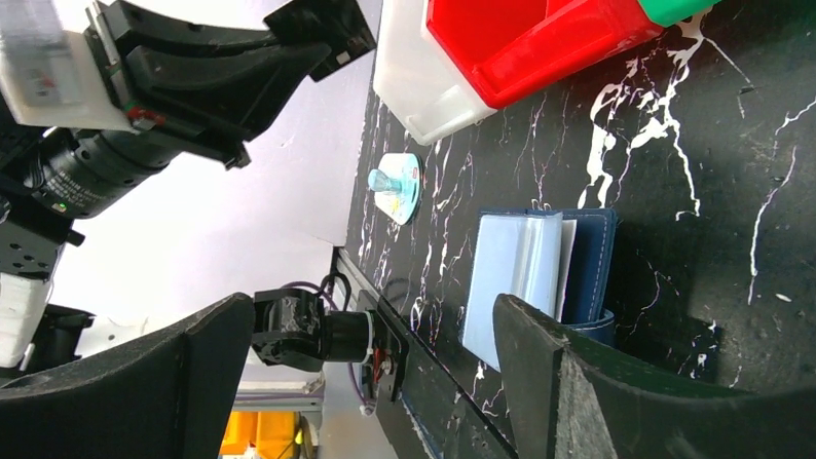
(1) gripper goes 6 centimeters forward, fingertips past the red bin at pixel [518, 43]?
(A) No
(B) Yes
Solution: (A) No
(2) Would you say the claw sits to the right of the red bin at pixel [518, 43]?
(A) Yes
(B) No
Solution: (B) No
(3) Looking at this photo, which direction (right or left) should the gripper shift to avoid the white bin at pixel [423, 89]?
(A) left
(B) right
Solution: (A) left
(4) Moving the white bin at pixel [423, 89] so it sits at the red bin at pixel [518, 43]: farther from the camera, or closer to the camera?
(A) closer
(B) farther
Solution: (A) closer
